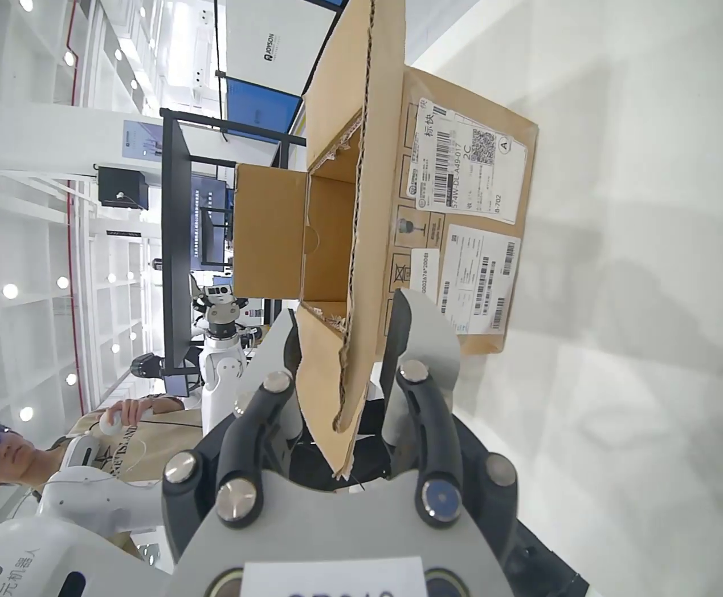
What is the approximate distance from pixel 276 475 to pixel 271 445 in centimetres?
1.1

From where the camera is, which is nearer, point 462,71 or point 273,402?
point 273,402

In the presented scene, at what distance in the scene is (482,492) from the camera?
6.3 centimetres

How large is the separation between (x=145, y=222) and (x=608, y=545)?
5442 mm

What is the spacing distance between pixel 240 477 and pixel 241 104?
168.54 inches

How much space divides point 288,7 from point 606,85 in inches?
121.89

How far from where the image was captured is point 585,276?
0.228m

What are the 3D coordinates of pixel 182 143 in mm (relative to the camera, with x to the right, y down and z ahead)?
(-591, -504, 857)

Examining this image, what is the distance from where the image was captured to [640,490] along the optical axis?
0.188 metres

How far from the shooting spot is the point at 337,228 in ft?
1.622

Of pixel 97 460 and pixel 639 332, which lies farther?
pixel 97 460

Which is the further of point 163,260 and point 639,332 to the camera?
point 163,260

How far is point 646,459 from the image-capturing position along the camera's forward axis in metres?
0.186

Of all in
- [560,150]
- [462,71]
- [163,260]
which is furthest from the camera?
[163,260]

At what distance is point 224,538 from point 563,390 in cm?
28.5

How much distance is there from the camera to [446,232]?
23.9 centimetres

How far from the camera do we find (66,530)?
30.2 cm

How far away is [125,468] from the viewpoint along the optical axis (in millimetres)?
594

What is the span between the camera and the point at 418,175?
0.218m

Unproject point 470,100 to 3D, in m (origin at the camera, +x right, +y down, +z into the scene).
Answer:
(0.090, -0.163, 0.222)

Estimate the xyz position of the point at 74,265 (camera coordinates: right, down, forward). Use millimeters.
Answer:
(-4384, -481, 3852)

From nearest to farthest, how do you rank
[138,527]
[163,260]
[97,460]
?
[138,527] → [97,460] → [163,260]

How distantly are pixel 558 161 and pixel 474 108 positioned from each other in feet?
0.309
